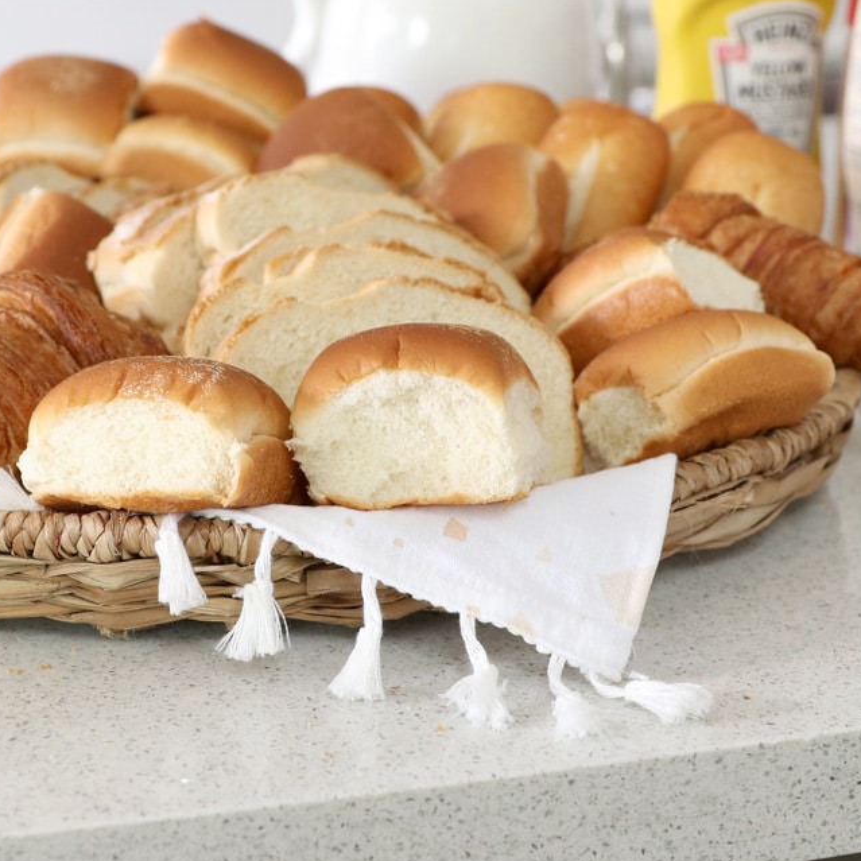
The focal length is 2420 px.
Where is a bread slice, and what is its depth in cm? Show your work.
Position in the image: (407, 302)
Endpoints: (249, 315), (573, 373)
Size in the image = √((573 − 249)² + (373 − 315)²) = 329 px
Real size ≈ 11.2 cm
Distance = focal length × real size ÷ size in the image = 2420 × 11.2 ÷ 329 = 82.4 cm
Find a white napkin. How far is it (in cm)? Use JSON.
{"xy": [477, 577], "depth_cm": 72.7}
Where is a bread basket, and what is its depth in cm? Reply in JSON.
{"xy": [15, 546], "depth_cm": 74.3}
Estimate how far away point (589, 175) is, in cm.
101.5
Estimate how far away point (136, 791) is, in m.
0.683
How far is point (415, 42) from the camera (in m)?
1.214
